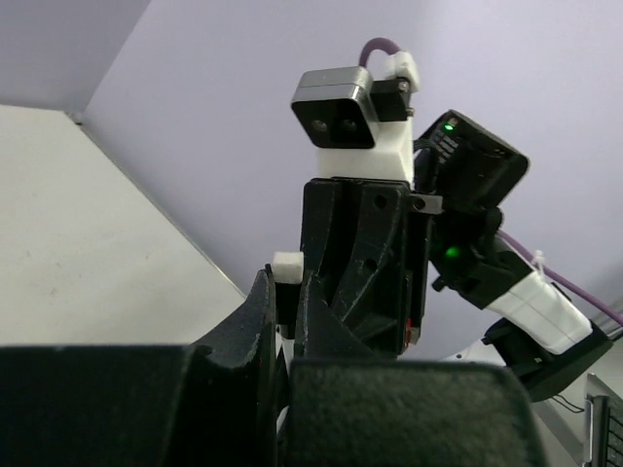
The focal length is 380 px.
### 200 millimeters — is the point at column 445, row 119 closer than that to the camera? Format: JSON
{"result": false}

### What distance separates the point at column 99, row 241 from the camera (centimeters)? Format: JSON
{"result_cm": 59.3}

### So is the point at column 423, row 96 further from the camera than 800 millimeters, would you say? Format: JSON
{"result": false}

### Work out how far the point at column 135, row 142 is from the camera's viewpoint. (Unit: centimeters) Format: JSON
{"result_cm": 81.6}

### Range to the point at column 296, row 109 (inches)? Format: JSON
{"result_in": 8.3}

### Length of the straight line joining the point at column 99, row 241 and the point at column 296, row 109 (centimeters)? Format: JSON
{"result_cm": 50.6}

